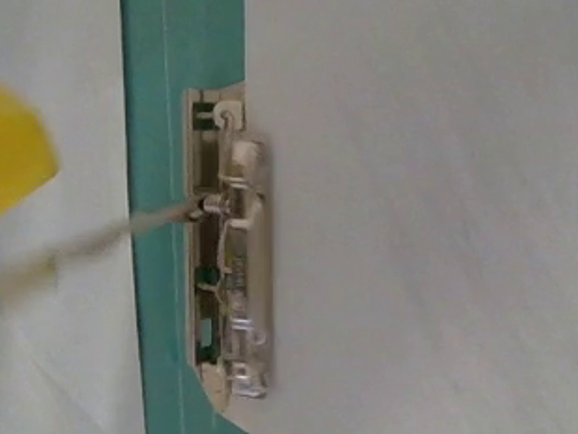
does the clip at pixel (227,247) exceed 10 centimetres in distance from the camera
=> Yes
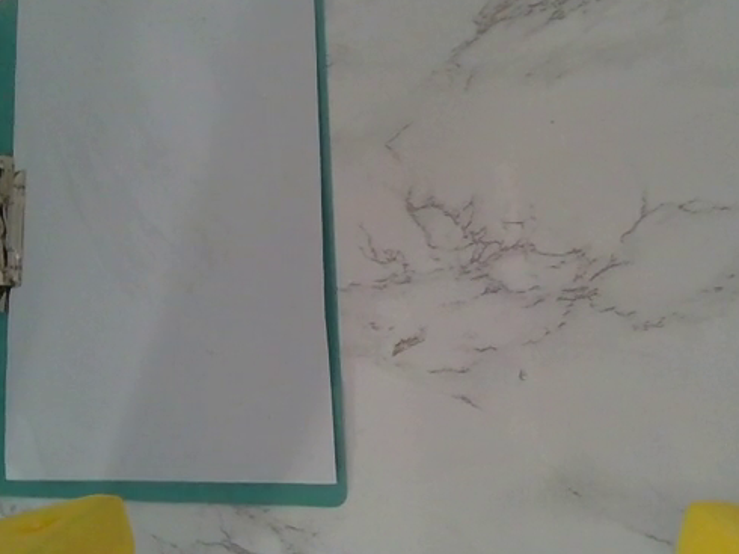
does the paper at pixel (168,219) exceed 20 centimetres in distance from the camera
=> Yes
